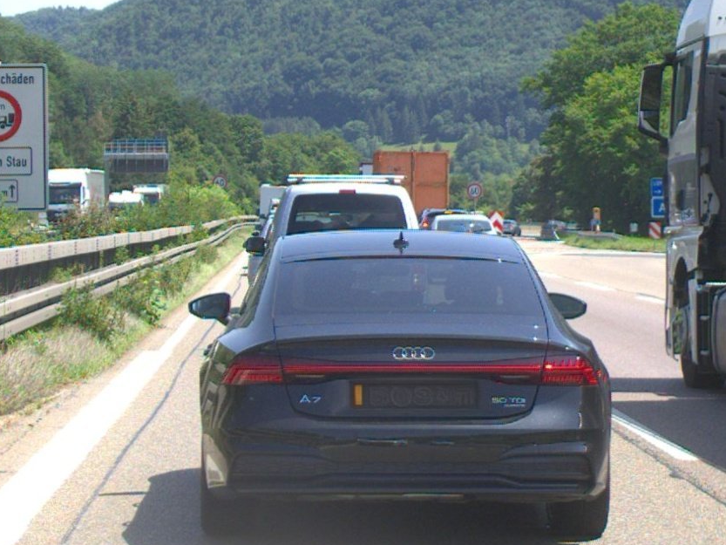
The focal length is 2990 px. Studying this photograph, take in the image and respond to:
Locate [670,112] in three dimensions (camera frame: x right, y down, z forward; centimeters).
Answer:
(271, -141, 2639)

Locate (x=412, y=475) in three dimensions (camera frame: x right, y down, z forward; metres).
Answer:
(0.21, 0.84, 12.48)

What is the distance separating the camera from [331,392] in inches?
495

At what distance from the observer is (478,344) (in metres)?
12.4

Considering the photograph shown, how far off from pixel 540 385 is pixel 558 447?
269 millimetres

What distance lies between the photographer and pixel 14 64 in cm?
4079

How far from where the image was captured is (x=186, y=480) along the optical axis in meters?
16.8

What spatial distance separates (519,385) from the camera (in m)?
12.5

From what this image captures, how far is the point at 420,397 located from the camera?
12.5 metres

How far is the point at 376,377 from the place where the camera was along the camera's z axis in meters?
12.5

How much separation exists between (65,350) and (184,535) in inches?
466

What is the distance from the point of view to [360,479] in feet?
40.6

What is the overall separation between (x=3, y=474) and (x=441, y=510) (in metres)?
5.44

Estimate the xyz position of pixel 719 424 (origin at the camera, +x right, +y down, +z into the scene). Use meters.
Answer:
(2.59, 1.09, 21.75)

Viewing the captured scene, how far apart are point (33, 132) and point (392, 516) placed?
94.2 ft

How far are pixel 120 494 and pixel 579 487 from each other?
433 centimetres

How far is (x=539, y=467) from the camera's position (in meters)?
12.4
